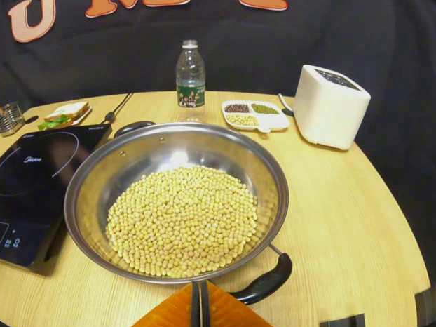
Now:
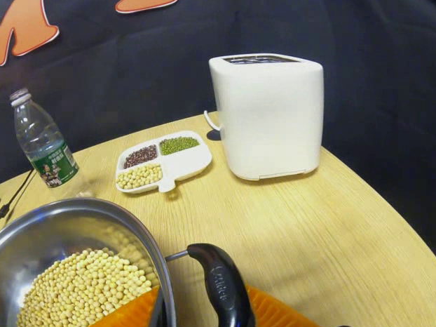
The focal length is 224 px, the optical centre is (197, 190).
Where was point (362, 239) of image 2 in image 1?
[363, 187]
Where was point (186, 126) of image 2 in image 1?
[269, 100]
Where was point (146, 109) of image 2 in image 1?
[234, 79]
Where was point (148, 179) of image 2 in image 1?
[250, 123]
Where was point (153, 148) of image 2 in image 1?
[245, 106]
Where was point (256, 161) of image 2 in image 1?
[318, 134]
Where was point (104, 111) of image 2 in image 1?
hidden
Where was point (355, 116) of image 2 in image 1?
[381, 133]
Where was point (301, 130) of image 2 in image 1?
[347, 127]
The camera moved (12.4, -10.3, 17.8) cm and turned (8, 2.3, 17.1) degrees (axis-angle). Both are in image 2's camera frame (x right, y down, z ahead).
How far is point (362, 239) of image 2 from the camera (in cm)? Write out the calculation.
In image 1: (363, 187)
Lens distortion: too large to triangulate
Estimated depth ≈ 17.4 cm
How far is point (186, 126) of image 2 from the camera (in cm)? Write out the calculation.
In image 1: (269, 100)
Lens distortion: too large to triangulate
Estimated depth ≈ 49.8 cm
